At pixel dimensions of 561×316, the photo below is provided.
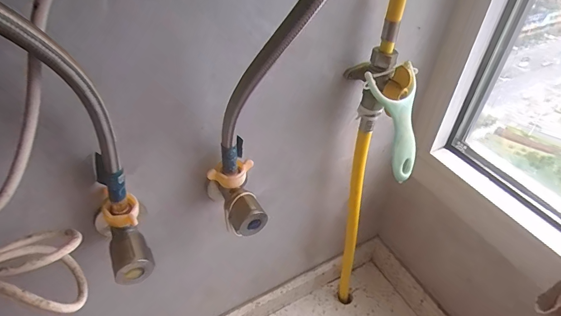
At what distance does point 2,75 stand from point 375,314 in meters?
0.626

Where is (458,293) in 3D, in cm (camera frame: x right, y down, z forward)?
(27.9, 21.2, 56.3)

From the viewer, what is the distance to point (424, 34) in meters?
0.413

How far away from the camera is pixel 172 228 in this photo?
40.5cm

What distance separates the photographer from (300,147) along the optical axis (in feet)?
1.382

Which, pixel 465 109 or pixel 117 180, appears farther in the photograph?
pixel 465 109

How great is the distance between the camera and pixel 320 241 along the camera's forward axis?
0.589 metres

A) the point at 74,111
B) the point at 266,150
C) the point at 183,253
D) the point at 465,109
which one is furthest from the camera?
the point at 465,109

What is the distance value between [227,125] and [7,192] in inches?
6.22

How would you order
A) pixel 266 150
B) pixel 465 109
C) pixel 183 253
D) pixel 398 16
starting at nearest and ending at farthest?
pixel 398 16
pixel 266 150
pixel 183 253
pixel 465 109

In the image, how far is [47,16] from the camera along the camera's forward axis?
0.192 meters

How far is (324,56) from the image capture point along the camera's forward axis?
36.3cm

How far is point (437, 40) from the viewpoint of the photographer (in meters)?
0.432

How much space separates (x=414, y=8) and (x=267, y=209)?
28.8 cm

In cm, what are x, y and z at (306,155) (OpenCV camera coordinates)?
(3.1, -0.3, 43.4)

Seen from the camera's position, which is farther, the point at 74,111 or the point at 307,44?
the point at 307,44

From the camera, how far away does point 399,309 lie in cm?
64.5

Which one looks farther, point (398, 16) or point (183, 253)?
point (183, 253)

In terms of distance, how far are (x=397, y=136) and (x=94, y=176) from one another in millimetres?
286

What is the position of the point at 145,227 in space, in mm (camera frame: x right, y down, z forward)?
(-142, 73, 378)

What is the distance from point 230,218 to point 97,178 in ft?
0.413

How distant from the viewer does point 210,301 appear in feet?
1.765

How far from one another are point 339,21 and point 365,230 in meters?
0.437
